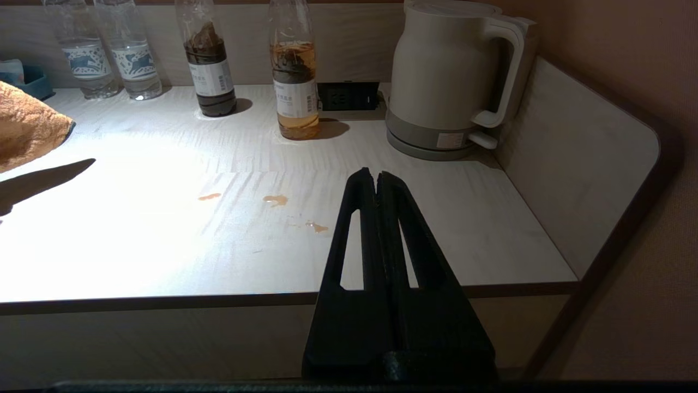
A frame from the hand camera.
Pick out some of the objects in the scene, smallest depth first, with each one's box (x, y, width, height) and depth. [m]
orange cloth: [0, 82, 74, 90]; 0.415 m
beige electric kettle: [386, 0, 151, 160]; 0.437 m
bottle of amber liquid: [269, 0, 51, 140]; 0.460 m
bottle of dark liquid: [176, 0, 61, 117]; 0.552 m
clear plastic water bottle: [94, 0, 68, 100]; 0.590 m
clear plastic water bottle: [43, 0, 75, 99]; 0.601 m
black power outlet: [318, 81, 62, 30]; 0.614 m

